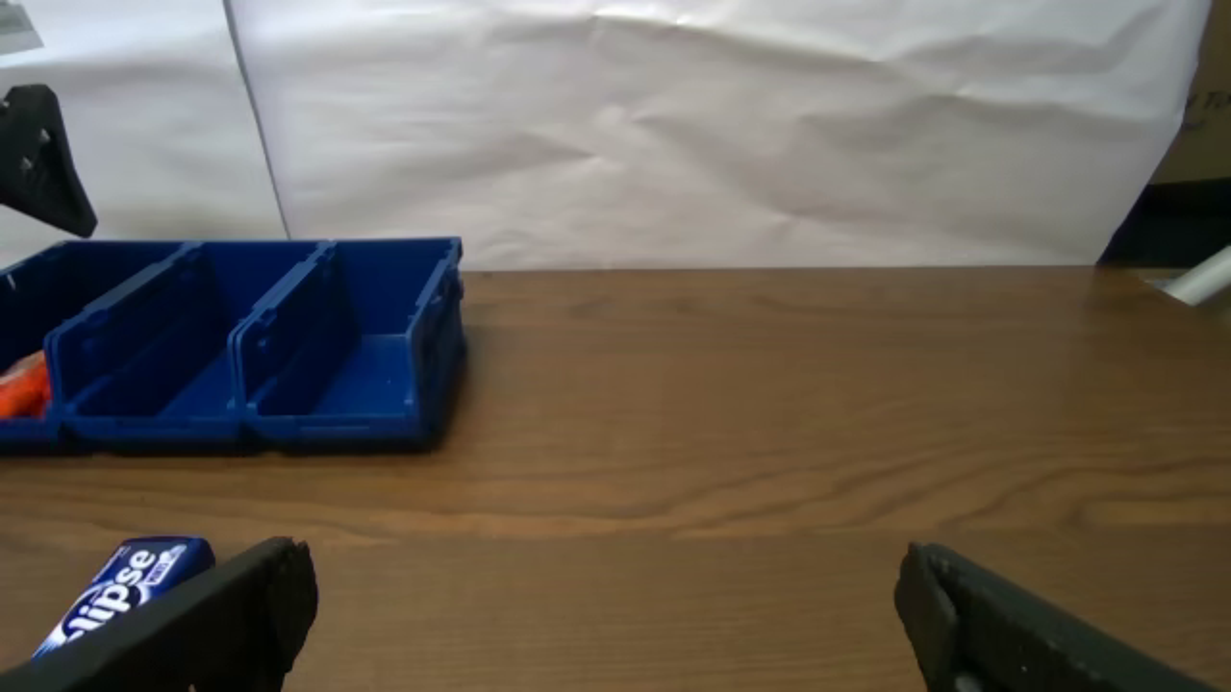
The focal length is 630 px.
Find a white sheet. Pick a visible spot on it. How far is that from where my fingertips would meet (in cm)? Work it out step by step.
Where the fingertips would meet: pixel (614, 545), depth ~ 9.9 cm
White sheet: pixel (731, 133), depth ~ 54.4 cm
Forward = object depth - fingertip depth = 54.4 - 9.9 = 44.5 cm
Right of the fingertips ~ 10.3 cm
Down from the fingertips ~ -22.0 cm
Straight-line distance = sqrt(forward**2 + right**2 + down**2) = sqrt(44.5**2 + 10.3**2 + (-22.0)**2) = 50.7 cm
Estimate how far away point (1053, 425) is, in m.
0.403
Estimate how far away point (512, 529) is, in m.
0.325
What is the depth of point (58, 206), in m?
0.336
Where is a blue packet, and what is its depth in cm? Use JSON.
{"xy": [124, 589], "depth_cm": 26.4}
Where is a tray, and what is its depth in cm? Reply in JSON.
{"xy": [347, 366], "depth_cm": 45.6}
